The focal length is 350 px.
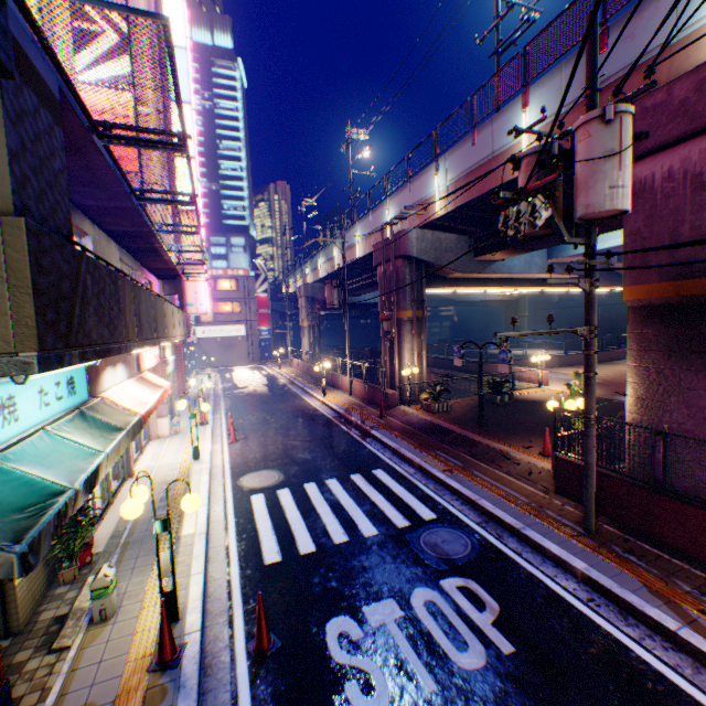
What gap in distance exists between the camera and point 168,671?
4.68m

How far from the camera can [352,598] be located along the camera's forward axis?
607cm

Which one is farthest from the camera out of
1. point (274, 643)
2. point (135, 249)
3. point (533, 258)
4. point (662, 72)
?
point (533, 258)

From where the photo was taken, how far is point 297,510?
29.8 ft

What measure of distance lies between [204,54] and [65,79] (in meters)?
89.5

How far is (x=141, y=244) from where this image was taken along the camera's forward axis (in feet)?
36.3

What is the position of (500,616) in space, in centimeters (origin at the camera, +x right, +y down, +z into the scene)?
(233, 415, 557)

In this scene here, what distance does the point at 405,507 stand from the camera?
896 centimetres

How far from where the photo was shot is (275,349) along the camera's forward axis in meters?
64.1

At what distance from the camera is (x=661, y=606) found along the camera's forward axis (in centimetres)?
537

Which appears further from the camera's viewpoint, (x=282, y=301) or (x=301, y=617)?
(x=282, y=301)

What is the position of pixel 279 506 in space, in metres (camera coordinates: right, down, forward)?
(-1.93, 4.05, 9.30)

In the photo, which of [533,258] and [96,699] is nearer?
[96,699]

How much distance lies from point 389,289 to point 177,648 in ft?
57.2

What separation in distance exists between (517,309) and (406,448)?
44.6 metres

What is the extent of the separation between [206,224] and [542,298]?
64458 millimetres

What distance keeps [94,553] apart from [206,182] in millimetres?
77631

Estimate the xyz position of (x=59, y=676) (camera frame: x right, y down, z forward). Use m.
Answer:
(-3.89, 4.29, 4.68)

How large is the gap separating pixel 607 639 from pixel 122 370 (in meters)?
11.3

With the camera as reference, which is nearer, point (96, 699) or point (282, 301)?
point (96, 699)

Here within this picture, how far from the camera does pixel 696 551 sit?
6246 millimetres

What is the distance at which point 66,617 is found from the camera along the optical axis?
18.7ft

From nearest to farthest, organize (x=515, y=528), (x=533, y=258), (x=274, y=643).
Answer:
1. (x=274, y=643)
2. (x=515, y=528)
3. (x=533, y=258)
